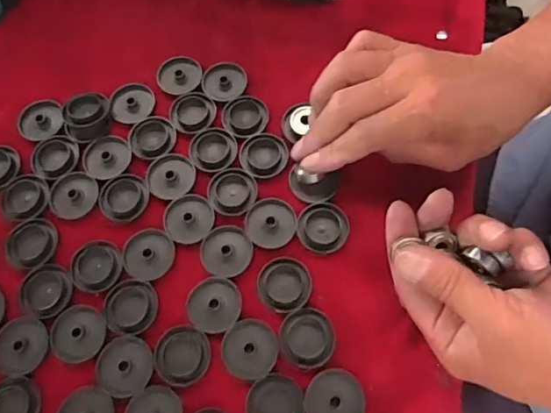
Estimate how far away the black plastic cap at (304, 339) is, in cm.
30.2
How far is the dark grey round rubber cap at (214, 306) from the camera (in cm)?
31.3
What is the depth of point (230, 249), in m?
0.33
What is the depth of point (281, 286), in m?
0.31
